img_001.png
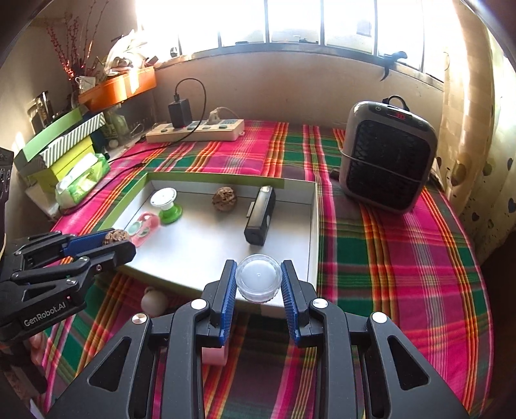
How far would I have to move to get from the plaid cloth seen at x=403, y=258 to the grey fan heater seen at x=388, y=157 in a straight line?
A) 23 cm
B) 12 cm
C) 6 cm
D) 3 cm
B
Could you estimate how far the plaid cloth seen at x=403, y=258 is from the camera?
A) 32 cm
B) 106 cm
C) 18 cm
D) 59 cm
C
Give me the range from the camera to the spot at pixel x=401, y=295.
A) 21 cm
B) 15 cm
B
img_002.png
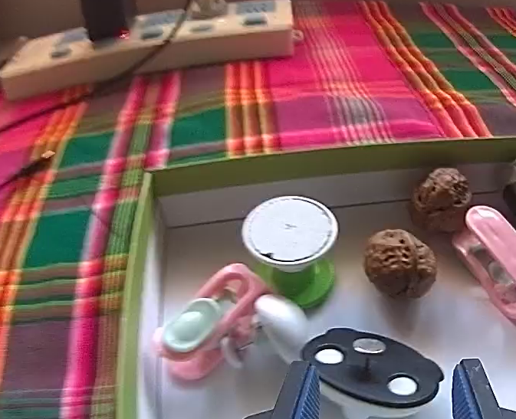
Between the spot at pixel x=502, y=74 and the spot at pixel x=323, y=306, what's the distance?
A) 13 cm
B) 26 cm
B
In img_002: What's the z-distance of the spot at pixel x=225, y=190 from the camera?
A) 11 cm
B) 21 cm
B
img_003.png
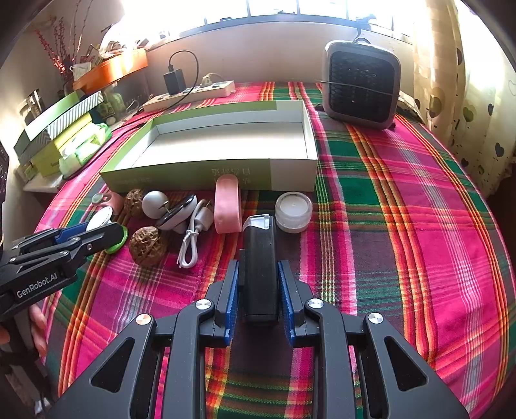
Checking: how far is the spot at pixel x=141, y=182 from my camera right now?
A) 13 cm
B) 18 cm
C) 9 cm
B
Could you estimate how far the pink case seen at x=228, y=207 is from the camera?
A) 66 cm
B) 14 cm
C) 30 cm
B
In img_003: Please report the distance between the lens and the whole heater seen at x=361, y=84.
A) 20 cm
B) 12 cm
A
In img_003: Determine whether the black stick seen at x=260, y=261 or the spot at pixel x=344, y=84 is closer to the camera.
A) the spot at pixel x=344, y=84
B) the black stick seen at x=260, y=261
B
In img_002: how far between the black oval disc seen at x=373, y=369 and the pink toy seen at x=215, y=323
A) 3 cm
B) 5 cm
B
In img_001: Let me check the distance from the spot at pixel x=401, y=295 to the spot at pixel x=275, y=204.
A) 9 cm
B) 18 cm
B
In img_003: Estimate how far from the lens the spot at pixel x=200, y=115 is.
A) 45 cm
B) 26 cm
B
